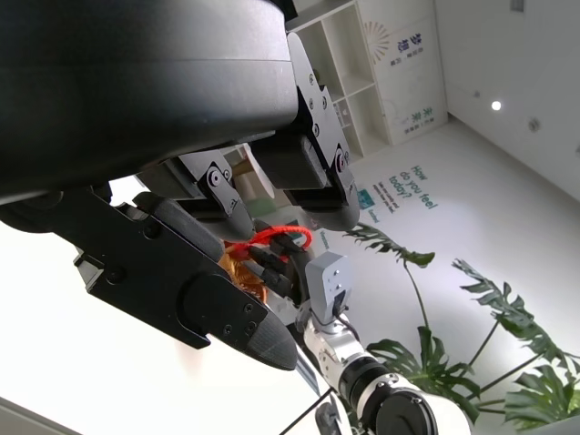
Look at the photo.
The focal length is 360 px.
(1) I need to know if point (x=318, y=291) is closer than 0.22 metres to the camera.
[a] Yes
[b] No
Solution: b
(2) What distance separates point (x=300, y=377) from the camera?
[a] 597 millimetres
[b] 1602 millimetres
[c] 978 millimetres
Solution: c
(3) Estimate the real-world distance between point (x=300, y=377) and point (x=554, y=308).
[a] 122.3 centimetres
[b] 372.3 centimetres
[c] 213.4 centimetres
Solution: c
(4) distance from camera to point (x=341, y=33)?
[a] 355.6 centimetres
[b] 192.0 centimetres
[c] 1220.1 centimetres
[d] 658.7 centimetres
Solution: a
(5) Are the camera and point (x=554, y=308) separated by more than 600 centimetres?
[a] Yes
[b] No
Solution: b
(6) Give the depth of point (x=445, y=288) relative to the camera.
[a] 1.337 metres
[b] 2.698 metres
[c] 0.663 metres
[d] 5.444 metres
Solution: b
